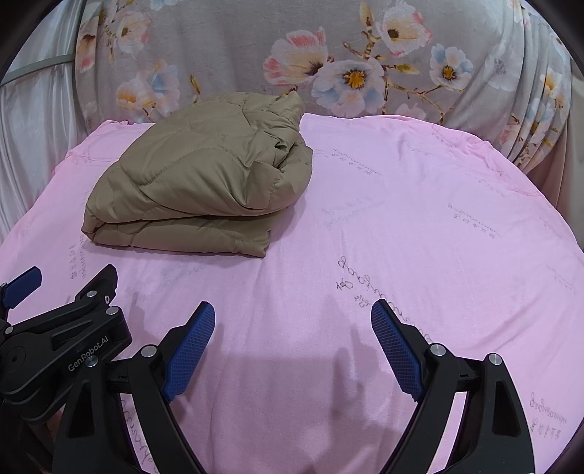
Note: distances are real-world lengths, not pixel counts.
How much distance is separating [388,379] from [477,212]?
0.978 ft

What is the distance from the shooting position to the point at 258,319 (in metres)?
0.150

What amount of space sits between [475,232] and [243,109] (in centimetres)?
35.3

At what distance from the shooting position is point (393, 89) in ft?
1.635

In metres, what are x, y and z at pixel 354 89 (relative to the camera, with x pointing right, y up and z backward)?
(0.174, 0.444, -0.517)

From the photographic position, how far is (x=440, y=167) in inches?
15.04

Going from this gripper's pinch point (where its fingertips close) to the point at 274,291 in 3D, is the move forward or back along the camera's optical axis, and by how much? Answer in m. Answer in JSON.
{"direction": "forward", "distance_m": 0.039}

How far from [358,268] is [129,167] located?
9.30 inches

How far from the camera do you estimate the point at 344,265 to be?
0.619 feet

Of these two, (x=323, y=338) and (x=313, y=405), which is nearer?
(x=313, y=405)

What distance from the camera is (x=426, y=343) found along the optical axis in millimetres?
74

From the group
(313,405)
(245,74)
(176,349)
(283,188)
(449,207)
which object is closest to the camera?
(176,349)

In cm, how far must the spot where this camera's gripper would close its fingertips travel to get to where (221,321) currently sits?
5.8

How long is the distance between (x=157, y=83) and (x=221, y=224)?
2.166 ft

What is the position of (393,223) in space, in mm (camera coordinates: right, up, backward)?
(111, 24, -235)

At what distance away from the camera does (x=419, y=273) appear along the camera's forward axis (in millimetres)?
181

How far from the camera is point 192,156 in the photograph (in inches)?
6.37

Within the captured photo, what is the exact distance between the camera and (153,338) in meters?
0.132

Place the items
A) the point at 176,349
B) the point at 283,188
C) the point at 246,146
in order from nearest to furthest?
the point at 176,349 < the point at 283,188 < the point at 246,146

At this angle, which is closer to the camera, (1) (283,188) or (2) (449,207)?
(1) (283,188)

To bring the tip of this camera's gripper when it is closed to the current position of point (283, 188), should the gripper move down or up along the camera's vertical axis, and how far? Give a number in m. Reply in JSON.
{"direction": "up", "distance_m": 0.078}

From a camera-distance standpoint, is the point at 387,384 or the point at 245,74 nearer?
the point at 387,384

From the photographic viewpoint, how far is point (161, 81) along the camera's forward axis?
465mm

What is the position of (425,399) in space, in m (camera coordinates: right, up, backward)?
(0.039, -0.046, -0.046)

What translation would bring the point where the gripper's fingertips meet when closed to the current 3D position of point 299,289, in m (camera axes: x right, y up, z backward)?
(0.004, 0.002, -0.042)

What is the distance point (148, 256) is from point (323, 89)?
60.7 centimetres

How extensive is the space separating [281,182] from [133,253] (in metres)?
0.171
